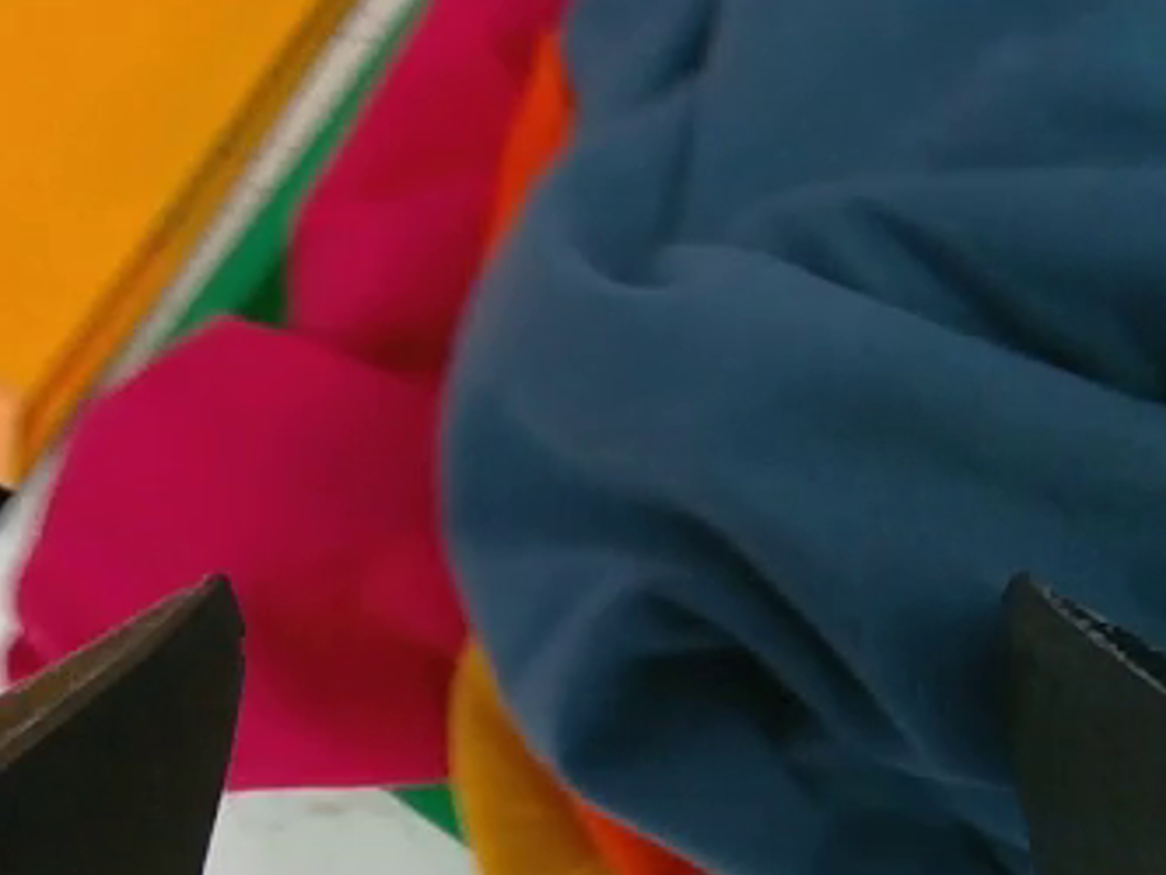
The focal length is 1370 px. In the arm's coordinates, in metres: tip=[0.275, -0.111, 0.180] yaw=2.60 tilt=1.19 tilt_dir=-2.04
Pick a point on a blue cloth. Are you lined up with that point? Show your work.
Blue cloth: pixel (1101, 183)
Going straight down, the gripper lands at: (634, 643)
Offset right in the picture ~ 0.057 m
Offset up in the picture ~ 0.049 m
Picture right, in the arm's axes = (cos(yaw), sin(yaw)) = (cos(2.60), sin(2.60)) = (-0.857, 0.516)
Picture up, in the arm's axes = (-sin(yaw), cos(yaw)) = (-0.516, -0.857)
Move = offset right * picture right + offset up * picture up = 0.057 * (-0.857, 0.516) + 0.049 * (-0.516, -0.857) = (-0.074, -0.013) m
Goal = tip + move = (0.275, -0.111) + (-0.074, -0.013) = (0.201, -0.124) m
Length of the move = sqrt((-0.074)**2 + (-0.013)**2) = 0.075 m
Lined up (within 0.02 m)? 0.075 >= 0.02, so no
